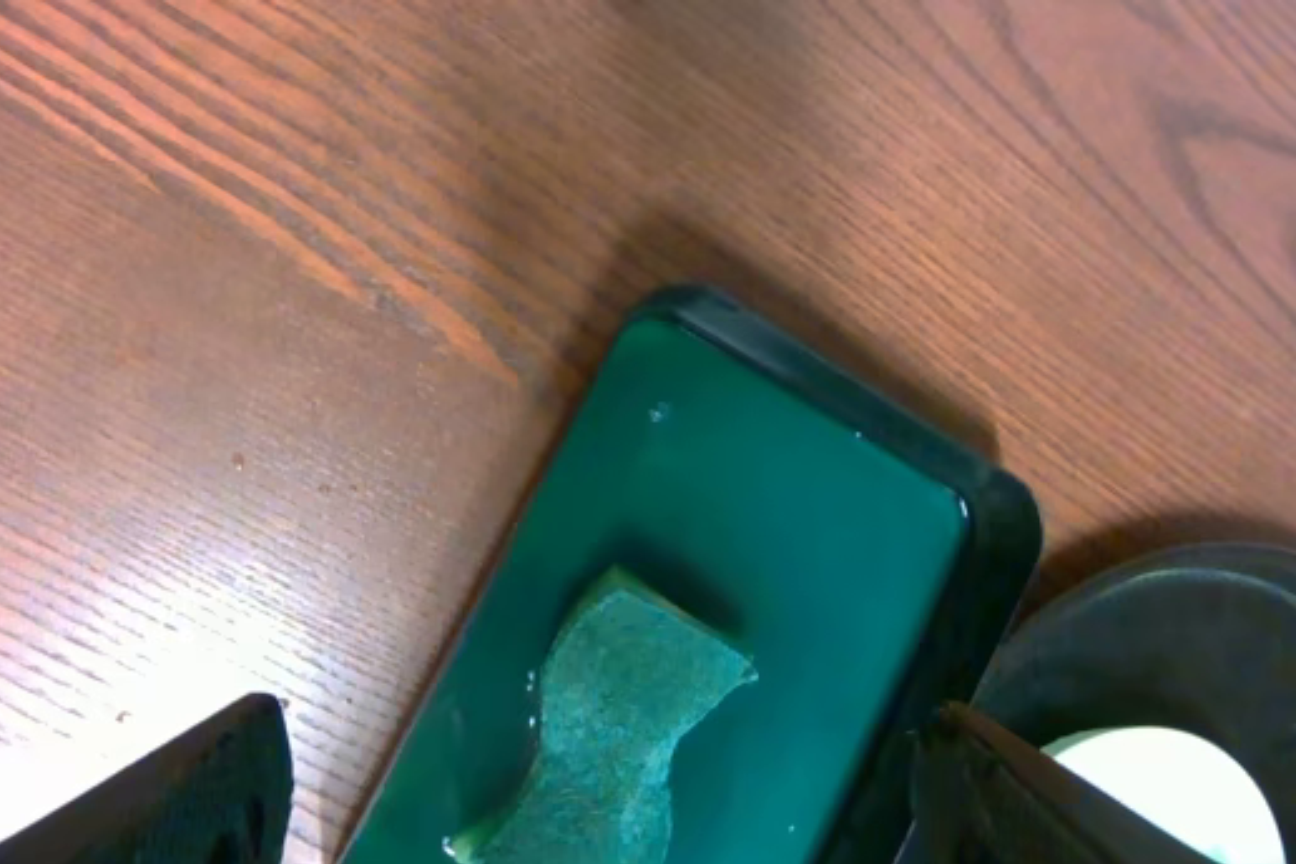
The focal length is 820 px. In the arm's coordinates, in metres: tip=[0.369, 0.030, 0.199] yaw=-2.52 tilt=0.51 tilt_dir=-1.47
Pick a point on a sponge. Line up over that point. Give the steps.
Sponge: at (611, 739)
Spot straight below the gripper: (447, 531)
Gap right in the image: about 0.054 m
Gap up in the image: about -0.071 m
Image right, in the arm's axes = (cos(yaw), sin(yaw)) = (cos(-2.52), sin(-2.52)) = (-0.813, -0.582)
Image up, in the arm's axes = (-sin(yaw), cos(yaw)) = (0.582, -0.813)
Move = gap right * image right + gap up * image up = 0.054 * (-0.813, -0.582) + (-0.071) * (0.582, -0.813) = (-0.085, 0.026) m
New position = tip + move = (0.369, 0.030) + (-0.085, 0.026) = (0.284, 0.056) m
Distance to move = sqrt((-0.085)^2 + 0.026^2) = 0.089 m
Lined up to begin with (within 0.02 m)? 0.089 >= 0.02, so no
